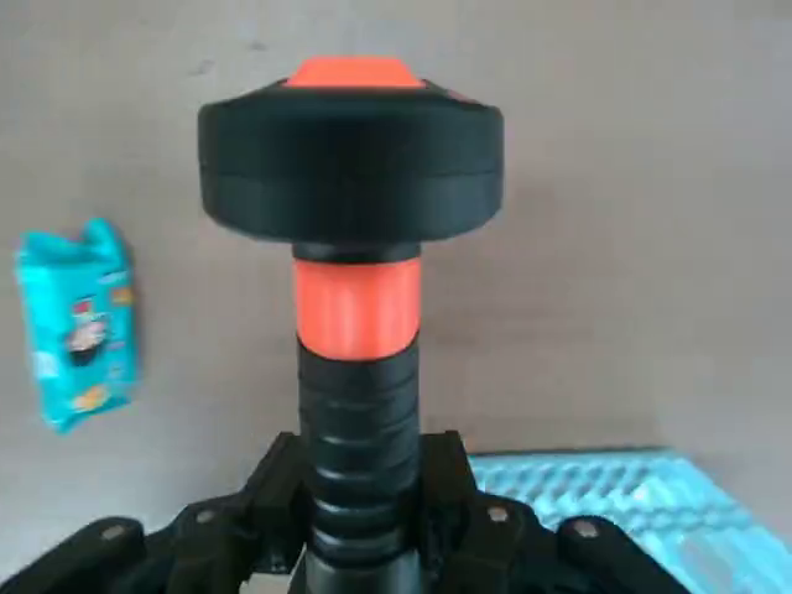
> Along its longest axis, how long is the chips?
About 11.3 centimetres
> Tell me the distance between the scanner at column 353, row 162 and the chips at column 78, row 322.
About 28.1 centimetres
